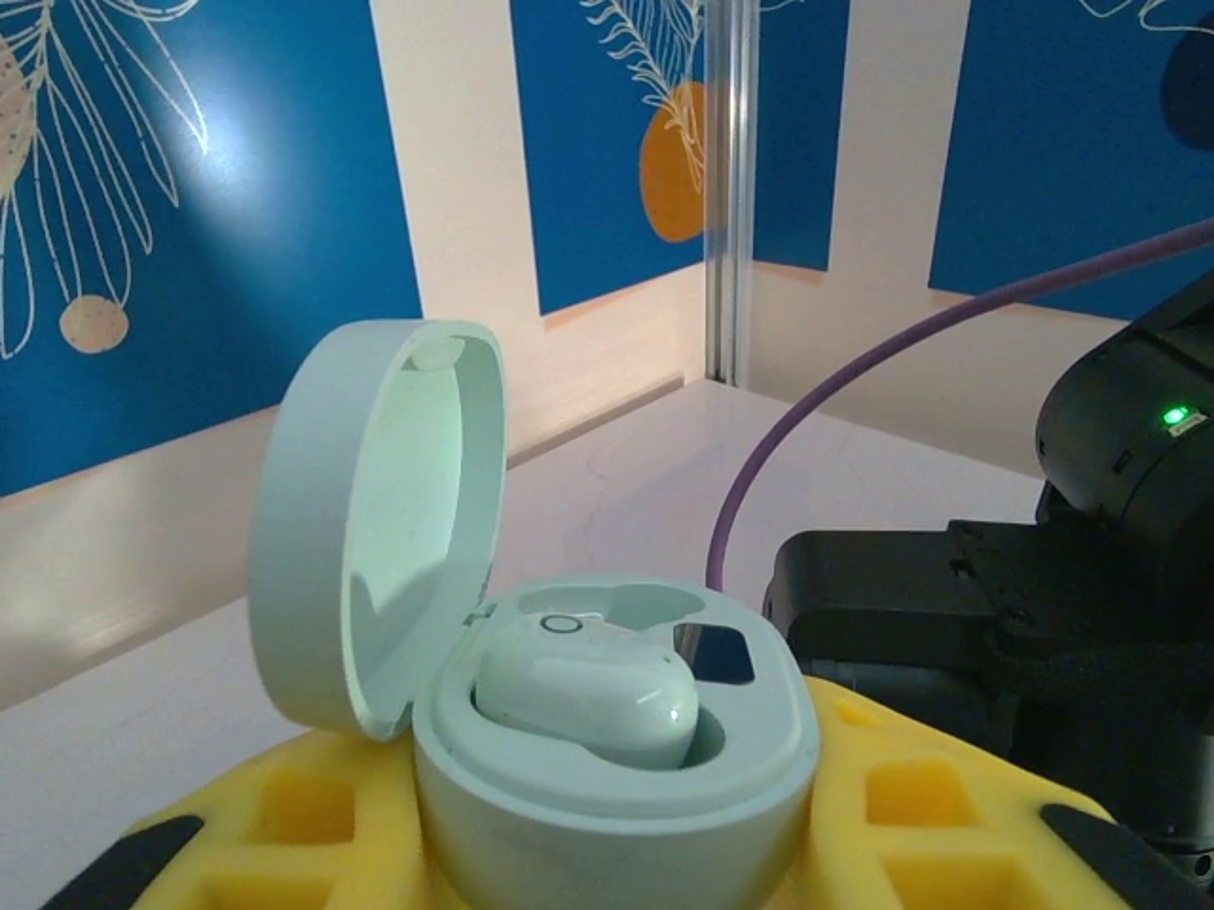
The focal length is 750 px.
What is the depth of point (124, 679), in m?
0.48
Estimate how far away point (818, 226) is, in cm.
79.2
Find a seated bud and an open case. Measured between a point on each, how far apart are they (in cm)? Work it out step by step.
Seated bud: at (579, 692), depth: about 6.5 cm
Open case: at (617, 768), depth: about 6.0 cm
Gap in the image plane: about 0.6 cm
Depth gap = 6.5 - 6.0 = 0.5 cm
Distance = sqrt(gap in the image plane^2 + depth gap^2) = sqrt(0.6^2 + 0.5^2) = 0.8 cm
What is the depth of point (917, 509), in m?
0.61
